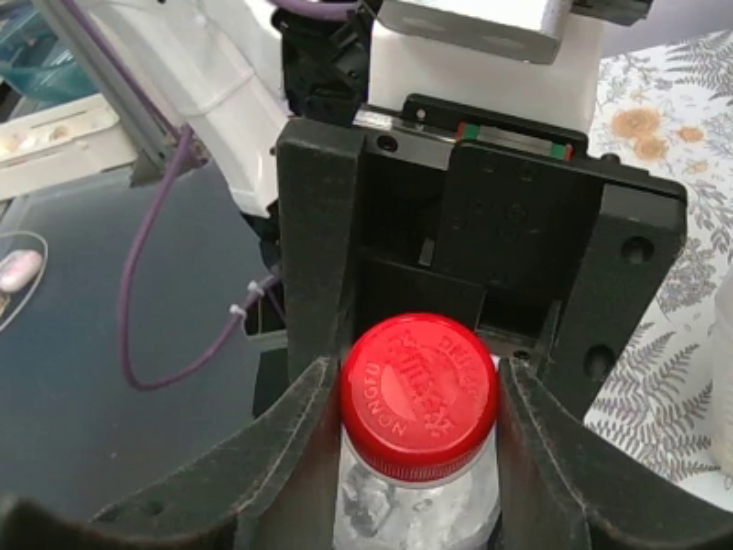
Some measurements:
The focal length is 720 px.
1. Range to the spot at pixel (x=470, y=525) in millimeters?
181
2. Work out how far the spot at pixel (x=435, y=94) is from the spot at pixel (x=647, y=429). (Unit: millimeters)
369
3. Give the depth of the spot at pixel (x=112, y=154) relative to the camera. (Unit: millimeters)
931
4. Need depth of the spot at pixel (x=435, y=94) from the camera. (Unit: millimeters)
190
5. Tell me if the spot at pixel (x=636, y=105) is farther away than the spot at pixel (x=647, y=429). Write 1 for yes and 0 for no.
1
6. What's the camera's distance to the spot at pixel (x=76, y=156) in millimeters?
936
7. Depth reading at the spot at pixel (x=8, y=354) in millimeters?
779
